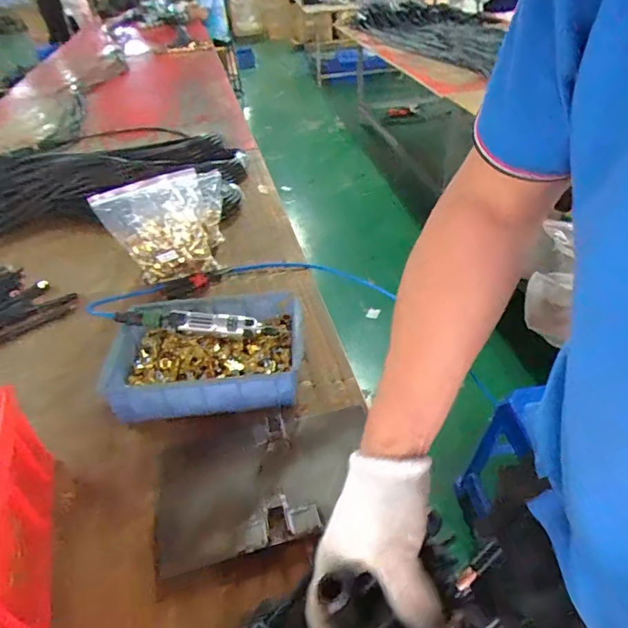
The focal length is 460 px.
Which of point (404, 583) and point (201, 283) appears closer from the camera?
point (404, 583)

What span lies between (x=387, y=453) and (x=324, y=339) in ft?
1.496

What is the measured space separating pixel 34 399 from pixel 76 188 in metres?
0.780

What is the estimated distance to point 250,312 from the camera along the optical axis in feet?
2.659

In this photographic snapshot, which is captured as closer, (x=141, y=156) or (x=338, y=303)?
(x=141, y=156)

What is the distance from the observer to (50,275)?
0.993 m

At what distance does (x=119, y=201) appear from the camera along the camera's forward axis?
0.867 meters

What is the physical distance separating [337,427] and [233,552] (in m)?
0.208

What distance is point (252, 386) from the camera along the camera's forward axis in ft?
2.193

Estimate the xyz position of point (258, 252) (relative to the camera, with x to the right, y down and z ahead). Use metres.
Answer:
(-0.137, -0.153, 1.143)

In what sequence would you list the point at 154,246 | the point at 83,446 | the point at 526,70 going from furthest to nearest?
the point at 154,246, the point at 83,446, the point at 526,70

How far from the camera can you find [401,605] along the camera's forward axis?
318 millimetres

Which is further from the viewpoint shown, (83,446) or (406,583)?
(83,446)

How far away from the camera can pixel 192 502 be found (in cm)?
58.7

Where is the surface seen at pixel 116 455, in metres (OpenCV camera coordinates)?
(-0.292, 0.209, 0.682)

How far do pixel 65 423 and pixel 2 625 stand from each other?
307 millimetres

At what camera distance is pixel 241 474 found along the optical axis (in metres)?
0.611

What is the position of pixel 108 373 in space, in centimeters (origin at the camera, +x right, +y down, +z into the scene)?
(-29.9, 8.7, 67.1)

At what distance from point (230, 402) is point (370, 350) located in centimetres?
131.8

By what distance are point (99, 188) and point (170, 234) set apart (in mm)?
553

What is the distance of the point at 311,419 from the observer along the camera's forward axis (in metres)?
0.680

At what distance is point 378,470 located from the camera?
0.349 m

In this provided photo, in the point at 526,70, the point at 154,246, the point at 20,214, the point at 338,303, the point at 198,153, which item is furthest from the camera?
the point at 338,303
